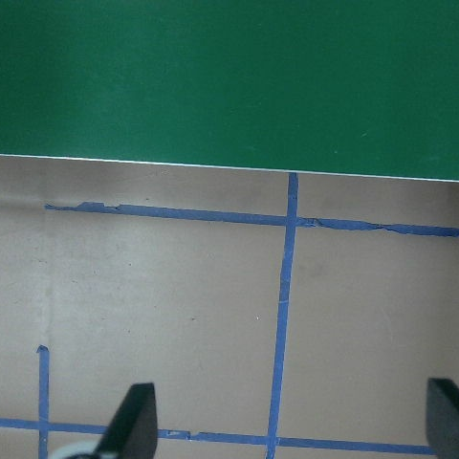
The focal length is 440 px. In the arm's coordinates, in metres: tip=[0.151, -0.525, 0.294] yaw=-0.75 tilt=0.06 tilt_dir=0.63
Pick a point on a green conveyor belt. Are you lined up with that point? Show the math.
Green conveyor belt: at (253, 85)
Going straight down, the gripper lands at: (264, 271)
Offset right in the picture ≈ -0.008 m
Offset up in the picture ≈ 0.167 m
Picture right, in the arm's axes = (cos(yaw), sin(yaw)) = (cos(-0.75), sin(-0.75)) = (0.732, -0.682)
Picture up, in the arm's axes = (-sin(yaw), cos(yaw)) = (0.682, 0.732)
Move = offset right * picture right + offset up * picture up = -0.008 * (0.732, -0.682) + 0.167 * (0.682, 0.732) = (0.108, 0.128) m
Target = tip + move = (0.151, -0.525) + (0.108, 0.128) = (0.259, -0.397) m
Length of the move = sqrt(0.108^2 + 0.128^2) = 0.167 m
Lined up (within 0.02 m)? 0.167 >= 0.02, so no
